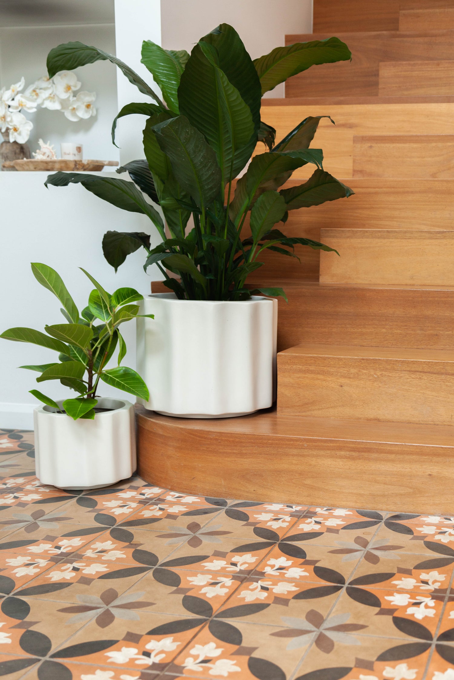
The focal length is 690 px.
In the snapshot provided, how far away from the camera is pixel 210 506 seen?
1745 mm

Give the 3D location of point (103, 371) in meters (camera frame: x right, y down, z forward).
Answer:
(-0.33, 0.08, 1.85)

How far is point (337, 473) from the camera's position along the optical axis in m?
1.71

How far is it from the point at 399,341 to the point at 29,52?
2.05 metres

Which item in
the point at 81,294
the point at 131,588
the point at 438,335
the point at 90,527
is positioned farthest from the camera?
the point at 81,294

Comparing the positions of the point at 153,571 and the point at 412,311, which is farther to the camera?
the point at 412,311

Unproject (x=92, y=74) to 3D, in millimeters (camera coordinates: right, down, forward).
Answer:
(-553, -1092, 2836)

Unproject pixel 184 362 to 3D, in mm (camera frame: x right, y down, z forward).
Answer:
(-114, 60, 1843)

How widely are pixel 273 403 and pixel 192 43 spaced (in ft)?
4.29

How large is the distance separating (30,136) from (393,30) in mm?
2185

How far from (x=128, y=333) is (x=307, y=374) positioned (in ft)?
2.47

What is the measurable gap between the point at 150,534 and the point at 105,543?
106mm

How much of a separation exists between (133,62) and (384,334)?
1186 millimetres

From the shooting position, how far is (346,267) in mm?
2225

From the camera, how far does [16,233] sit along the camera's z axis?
7.90 feet

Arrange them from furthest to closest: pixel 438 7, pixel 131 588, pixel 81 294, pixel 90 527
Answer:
pixel 438 7 → pixel 81 294 → pixel 90 527 → pixel 131 588

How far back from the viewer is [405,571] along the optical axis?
1377mm

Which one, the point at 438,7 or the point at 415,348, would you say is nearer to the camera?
the point at 415,348

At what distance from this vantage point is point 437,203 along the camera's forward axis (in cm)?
227

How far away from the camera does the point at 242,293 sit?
2018 mm

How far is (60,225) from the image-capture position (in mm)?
2365

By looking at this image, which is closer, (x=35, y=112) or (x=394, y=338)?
(x=394, y=338)

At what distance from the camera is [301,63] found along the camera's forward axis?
1.83 m
